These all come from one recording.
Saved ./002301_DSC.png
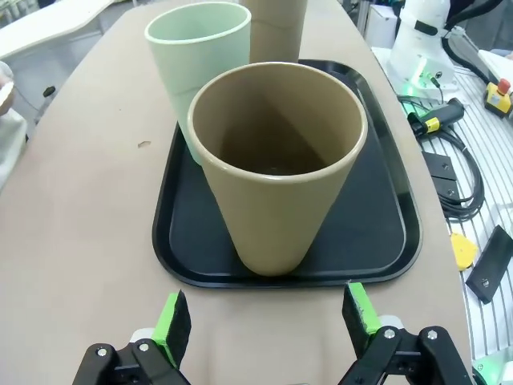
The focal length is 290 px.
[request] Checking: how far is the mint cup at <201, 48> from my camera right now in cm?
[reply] Approx. 18.3 cm.
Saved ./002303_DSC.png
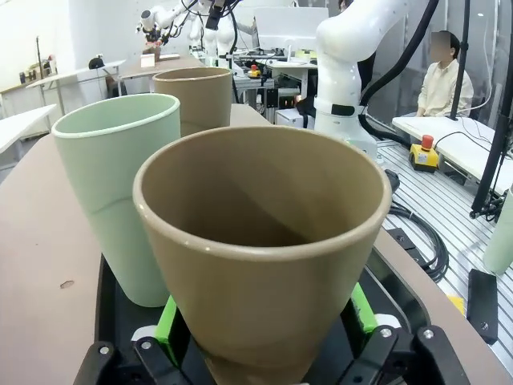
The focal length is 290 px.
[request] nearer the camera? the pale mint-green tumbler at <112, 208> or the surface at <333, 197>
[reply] The surface at <333, 197>.
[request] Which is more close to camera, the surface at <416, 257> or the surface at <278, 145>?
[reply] The surface at <278, 145>.
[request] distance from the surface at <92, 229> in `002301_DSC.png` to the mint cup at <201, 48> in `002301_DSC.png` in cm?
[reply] Approx. 22.1 cm.
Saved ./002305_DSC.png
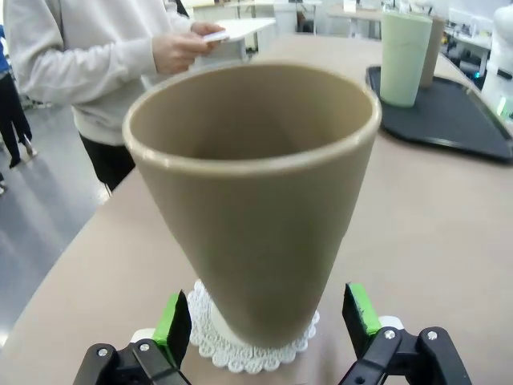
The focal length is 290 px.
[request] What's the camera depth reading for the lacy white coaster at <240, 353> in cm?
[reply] Approx. 17.7 cm.
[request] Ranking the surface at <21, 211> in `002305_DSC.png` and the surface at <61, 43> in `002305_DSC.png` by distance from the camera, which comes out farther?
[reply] The surface at <21, 211> in `002305_DSC.png`.
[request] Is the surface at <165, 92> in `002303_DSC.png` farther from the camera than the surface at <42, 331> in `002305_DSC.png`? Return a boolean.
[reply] True
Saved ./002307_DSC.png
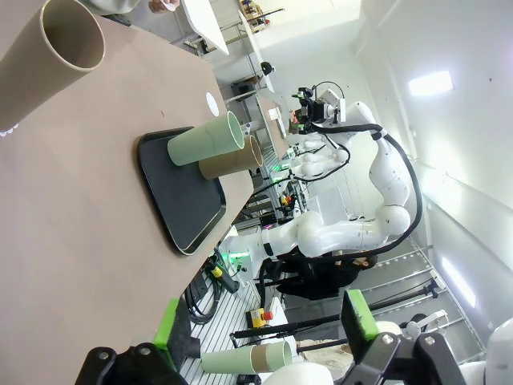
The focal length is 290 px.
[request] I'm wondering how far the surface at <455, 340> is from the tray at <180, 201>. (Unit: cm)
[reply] Approx. 322.2 cm.
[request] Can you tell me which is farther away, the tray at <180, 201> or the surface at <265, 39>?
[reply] The surface at <265, 39>.
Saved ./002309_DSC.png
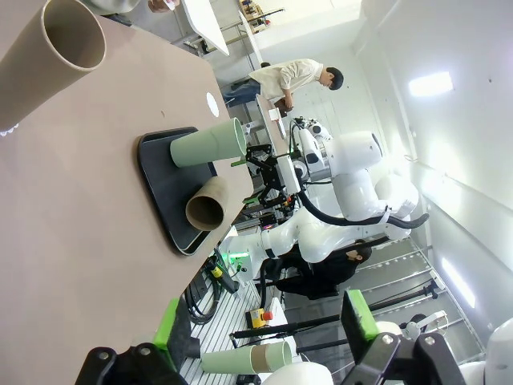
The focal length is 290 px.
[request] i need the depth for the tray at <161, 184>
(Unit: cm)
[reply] Approx. 57.0 cm.
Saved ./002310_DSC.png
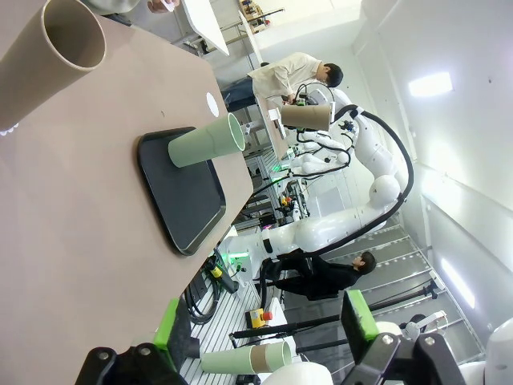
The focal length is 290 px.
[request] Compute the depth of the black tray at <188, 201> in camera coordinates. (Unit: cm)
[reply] Approx. 66.1 cm.
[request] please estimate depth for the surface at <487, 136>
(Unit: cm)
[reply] Approx. 181.6 cm.
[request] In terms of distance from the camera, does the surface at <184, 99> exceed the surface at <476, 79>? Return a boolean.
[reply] False
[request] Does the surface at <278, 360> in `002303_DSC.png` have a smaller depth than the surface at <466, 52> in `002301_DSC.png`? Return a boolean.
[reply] True
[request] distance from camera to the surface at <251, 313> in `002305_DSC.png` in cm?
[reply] Approx. 12.3 cm.
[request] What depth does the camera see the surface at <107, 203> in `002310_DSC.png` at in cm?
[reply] Approx. 40.7 cm.
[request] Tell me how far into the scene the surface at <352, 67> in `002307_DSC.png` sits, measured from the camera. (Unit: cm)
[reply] Approx. 465.3 cm.
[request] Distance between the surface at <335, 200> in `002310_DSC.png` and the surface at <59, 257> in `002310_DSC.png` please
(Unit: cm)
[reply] Approx. 261.6 cm.
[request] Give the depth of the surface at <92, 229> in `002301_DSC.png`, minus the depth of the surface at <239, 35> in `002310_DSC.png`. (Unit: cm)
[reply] -342.7 cm.
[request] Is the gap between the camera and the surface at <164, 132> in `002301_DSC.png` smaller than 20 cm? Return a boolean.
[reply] False
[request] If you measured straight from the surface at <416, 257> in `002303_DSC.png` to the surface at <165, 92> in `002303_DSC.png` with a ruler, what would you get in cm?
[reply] Approx. 46.7 cm.
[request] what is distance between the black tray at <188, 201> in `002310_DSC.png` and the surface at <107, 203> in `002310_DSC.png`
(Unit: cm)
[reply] Approx. 26.5 cm.
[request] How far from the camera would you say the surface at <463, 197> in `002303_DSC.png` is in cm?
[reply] Approx. 63.7 cm.
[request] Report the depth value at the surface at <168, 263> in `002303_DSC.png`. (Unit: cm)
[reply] Approx. 7.6 cm.
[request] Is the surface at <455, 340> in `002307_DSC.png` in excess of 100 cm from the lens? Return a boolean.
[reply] True
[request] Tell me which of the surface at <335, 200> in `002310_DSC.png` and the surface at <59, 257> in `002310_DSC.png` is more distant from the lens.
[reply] The surface at <335, 200> in `002310_DSC.png`.
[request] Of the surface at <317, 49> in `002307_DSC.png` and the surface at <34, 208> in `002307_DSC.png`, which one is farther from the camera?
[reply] The surface at <317, 49> in `002307_DSC.png`.
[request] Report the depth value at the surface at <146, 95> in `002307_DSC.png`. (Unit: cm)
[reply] Approx. 59.7 cm.
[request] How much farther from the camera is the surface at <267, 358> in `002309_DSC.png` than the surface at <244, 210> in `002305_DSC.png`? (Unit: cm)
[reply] 60.1 cm.
